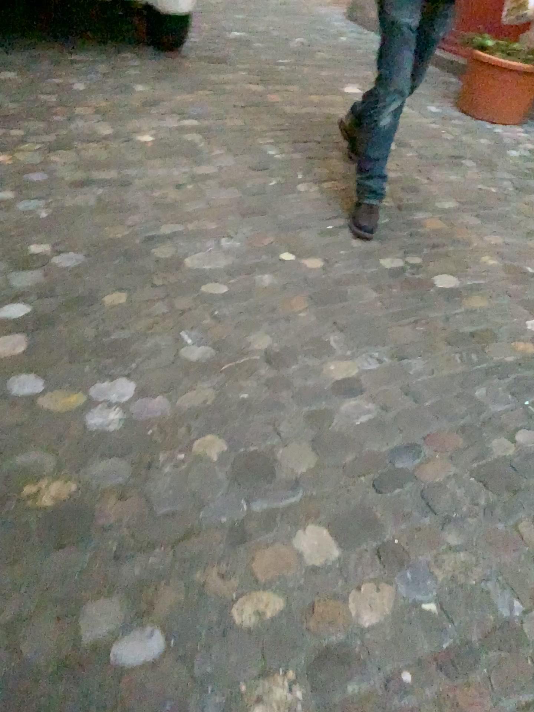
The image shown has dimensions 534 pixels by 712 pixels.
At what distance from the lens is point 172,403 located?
4.95ft

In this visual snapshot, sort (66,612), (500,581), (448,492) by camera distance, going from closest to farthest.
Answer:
(66,612)
(500,581)
(448,492)

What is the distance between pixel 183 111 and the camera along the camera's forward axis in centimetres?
313

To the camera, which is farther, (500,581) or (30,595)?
(500,581)

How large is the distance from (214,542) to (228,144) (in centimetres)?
215

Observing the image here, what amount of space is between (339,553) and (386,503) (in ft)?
0.61

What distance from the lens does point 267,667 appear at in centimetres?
105

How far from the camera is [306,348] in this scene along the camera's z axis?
69.2 inches

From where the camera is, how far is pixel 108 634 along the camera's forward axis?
1056 millimetres

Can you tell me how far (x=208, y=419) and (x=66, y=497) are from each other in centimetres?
39

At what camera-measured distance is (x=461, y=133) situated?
3.48 metres

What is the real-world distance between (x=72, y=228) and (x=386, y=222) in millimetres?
1252

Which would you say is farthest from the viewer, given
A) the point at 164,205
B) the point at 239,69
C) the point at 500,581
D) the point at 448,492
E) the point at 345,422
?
the point at 239,69

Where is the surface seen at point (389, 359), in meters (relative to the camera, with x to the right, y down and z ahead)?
(0.37, 0.03, 1.77)

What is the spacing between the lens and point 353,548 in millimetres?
1260

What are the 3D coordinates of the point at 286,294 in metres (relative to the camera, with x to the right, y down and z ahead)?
(0.07, -0.18, 1.95)

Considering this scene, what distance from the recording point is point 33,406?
1.44 metres

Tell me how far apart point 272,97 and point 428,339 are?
225 centimetres

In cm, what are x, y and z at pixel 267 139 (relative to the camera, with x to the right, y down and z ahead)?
(1, -106, 298)

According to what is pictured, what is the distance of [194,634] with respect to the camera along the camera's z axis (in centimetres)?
108

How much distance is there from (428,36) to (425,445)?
5.23 feet

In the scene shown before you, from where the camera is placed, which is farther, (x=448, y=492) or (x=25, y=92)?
(x=25, y=92)
